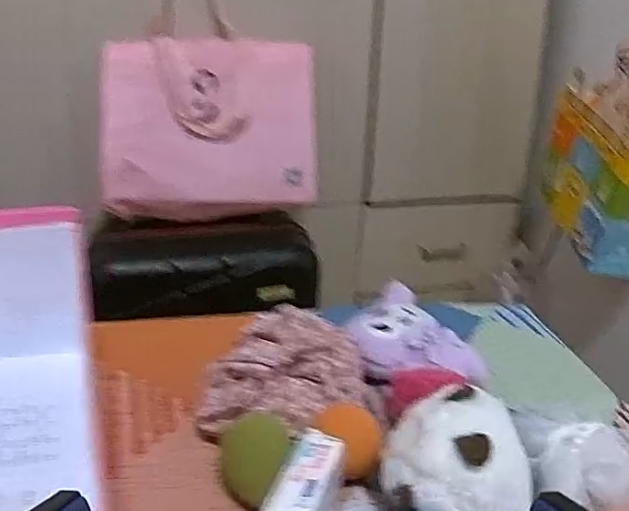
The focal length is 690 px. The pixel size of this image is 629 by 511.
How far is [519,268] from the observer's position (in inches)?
53.38

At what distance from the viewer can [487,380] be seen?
1.551ft

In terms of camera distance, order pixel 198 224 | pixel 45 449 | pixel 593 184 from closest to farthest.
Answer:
pixel 45 449 → pixel 593 184 → pixel 198 224

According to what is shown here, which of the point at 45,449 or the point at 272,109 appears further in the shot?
the point at 272,109

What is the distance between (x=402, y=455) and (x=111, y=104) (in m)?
0.802

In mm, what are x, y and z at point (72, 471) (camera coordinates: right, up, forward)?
(-136, -118, 353)

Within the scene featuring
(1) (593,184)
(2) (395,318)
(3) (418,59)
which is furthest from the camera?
(3) (418,59)

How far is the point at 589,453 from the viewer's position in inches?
12.94

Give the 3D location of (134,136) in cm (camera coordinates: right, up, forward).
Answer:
(-26.2, 17.9, 97.8)

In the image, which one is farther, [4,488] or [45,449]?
[45,449]

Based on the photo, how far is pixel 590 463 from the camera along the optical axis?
32.4cm

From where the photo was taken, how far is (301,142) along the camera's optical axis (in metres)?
1.032

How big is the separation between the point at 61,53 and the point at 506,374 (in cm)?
85.1

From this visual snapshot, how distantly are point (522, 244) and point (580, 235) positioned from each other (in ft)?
1.268

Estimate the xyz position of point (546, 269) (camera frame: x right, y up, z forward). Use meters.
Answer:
(0.464, -0.021, 1.324)

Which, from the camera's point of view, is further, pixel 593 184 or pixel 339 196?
pixel 339 196

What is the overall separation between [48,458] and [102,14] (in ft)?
2.721

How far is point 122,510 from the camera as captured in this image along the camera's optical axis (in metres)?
0.334

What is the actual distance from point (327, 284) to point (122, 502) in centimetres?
99.0

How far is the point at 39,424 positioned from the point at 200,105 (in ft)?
2.288

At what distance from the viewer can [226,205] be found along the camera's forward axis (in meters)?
1.015

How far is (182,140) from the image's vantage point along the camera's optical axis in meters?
0.993

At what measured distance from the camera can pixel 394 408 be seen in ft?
1.302
